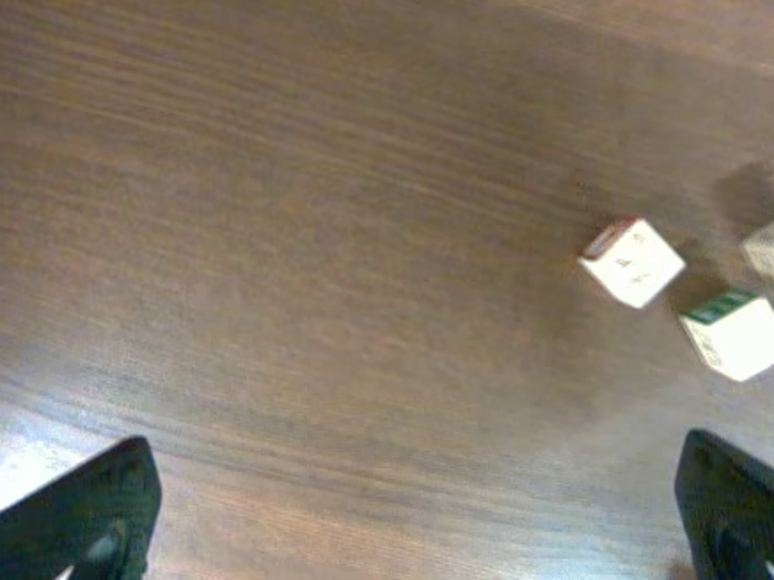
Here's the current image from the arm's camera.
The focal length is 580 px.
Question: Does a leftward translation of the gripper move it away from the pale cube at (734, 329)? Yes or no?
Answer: yes

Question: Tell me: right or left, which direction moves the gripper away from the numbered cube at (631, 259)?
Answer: left

